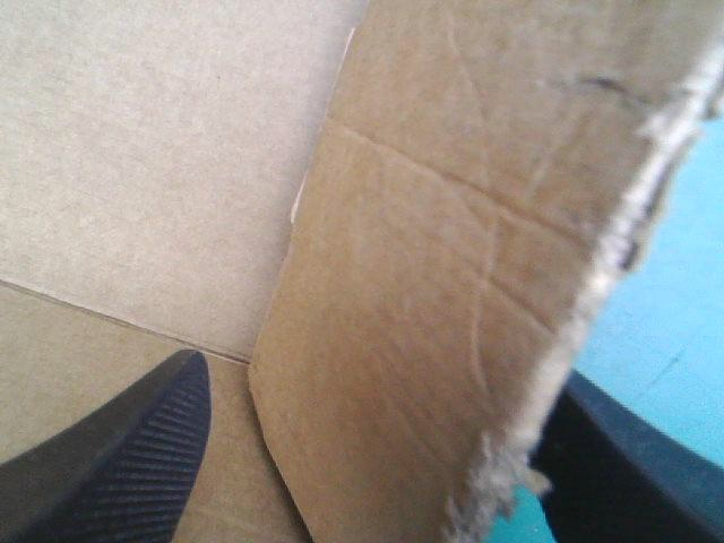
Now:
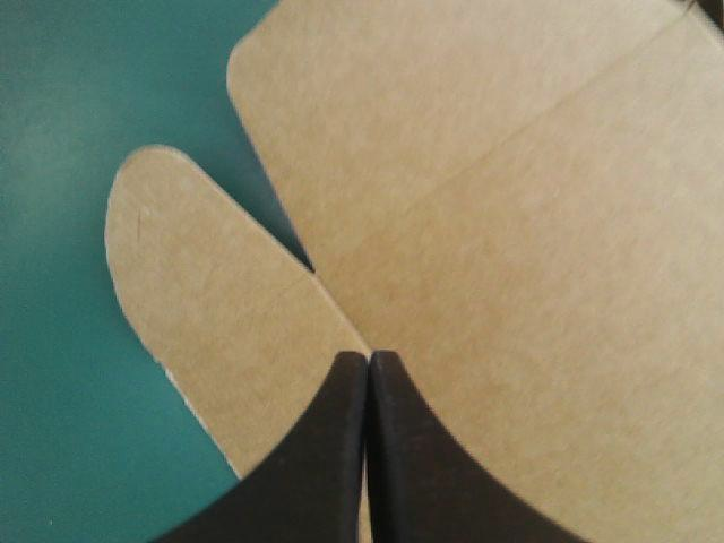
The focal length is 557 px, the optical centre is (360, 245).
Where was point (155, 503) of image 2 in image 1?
out of view
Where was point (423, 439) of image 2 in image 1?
on the gripper
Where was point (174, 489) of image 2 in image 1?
out of view
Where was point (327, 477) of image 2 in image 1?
on the gripper
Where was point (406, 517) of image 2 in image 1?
on the gripper
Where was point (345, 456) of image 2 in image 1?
on the gripper
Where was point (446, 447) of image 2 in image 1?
on the gripper
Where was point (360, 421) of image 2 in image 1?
on the gripper
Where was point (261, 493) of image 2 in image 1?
on the gripper
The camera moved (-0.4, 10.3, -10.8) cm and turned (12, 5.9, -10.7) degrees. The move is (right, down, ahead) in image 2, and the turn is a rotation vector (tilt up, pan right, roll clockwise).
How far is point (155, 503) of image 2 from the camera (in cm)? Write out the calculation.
Same point in image 1: out of view, so can't triangulate
Estimated depth ≈ 29.5 cm
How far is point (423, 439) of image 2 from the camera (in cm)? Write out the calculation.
Same point in image 1: it moves with the camera, so can't triangulate
Estimated depth ≈ 8.4 cm
